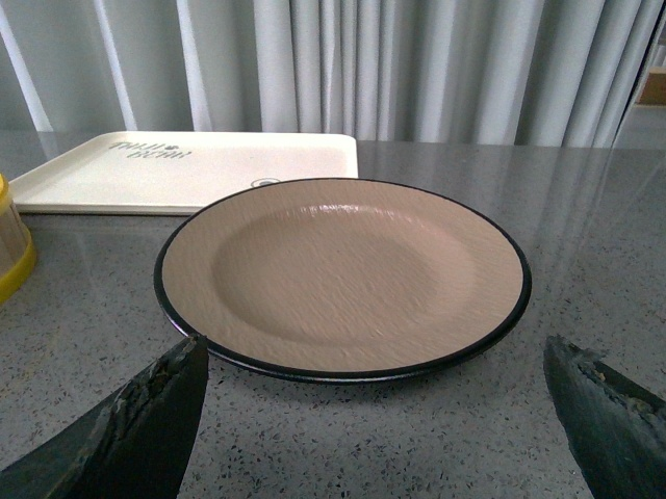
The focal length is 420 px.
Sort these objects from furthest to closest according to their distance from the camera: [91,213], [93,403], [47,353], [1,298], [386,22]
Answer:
[386,22] > [91,213] > [1,298] > [47,353] > [93,403]

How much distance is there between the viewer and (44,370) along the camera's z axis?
23.6 centimetres

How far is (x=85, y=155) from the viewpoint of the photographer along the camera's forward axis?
56.4 centimetres

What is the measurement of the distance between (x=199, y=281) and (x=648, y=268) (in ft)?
1.149

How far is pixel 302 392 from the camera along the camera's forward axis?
0.221 meters

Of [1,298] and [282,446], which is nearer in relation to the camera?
[282,446]

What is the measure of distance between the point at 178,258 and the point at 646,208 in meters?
0.473

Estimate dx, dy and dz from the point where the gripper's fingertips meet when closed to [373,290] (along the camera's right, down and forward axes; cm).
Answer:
(1.9, 0.2, 17.7)

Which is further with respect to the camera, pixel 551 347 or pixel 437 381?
pixel 437 381

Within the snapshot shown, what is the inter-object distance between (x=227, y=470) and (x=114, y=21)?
651 millimetres

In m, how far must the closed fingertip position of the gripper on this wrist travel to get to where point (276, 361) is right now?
0.092

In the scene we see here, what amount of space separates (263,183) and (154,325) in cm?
25.8

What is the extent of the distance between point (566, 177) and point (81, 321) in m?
0.545

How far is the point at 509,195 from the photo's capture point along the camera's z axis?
18.66 inches

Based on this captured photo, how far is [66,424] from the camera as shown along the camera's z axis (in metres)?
0.205

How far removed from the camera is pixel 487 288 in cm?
23.6

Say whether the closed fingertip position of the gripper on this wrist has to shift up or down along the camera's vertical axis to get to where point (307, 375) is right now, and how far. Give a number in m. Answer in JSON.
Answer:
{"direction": "down", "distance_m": 0.028}

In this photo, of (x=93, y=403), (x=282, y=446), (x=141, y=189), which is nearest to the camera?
(x=282, y=446)

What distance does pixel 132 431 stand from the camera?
2.82 inches

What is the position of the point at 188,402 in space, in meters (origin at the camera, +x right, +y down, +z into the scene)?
(-0.032, 0.033, 0.090)

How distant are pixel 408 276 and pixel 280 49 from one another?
0.454 m

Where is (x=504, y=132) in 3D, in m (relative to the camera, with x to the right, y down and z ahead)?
(0.266, -0.191, 0.643)

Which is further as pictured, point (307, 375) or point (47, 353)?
point (47, 353)

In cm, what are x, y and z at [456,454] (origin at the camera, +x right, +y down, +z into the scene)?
(5.7, 9.3, 19.1)

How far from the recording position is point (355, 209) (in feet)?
1.119

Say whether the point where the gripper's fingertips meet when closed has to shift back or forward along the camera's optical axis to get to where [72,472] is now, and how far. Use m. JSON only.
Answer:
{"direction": "back", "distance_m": 0.040}

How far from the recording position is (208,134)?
635mm
